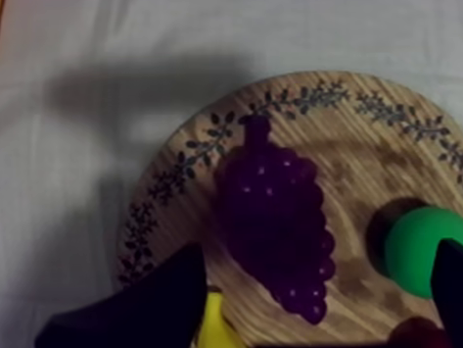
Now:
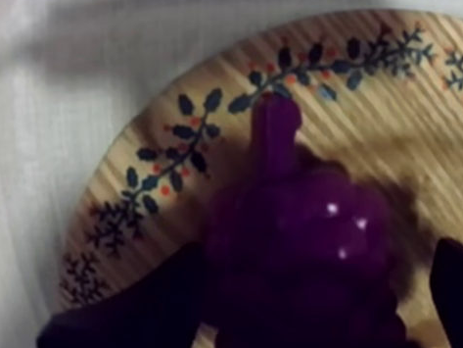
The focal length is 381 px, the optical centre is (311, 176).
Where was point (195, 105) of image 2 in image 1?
[220, 119]
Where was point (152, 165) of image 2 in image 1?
[194, 150]
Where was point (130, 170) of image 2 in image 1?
[180, 153]
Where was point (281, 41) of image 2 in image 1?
[266, 87]
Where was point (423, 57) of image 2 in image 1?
[342, 96]
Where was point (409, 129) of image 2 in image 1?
[335, 136]
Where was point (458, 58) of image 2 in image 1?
[363, 96]
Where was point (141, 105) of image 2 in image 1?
[186, 119]
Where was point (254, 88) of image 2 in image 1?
[251, 112]
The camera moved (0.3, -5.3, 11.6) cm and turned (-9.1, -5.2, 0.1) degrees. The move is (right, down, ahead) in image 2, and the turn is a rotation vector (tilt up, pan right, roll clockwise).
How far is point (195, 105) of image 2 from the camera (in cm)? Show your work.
Match in image 1: (220, 119)
Lens distortion: too large to triangulate
Estimated depth ≈ 13.3 cm
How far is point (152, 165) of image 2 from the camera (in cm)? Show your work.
Match in image 1: (194, 150)
Lens distortion: too large to triangulate
Estimated depth ≈ 13.4 cm
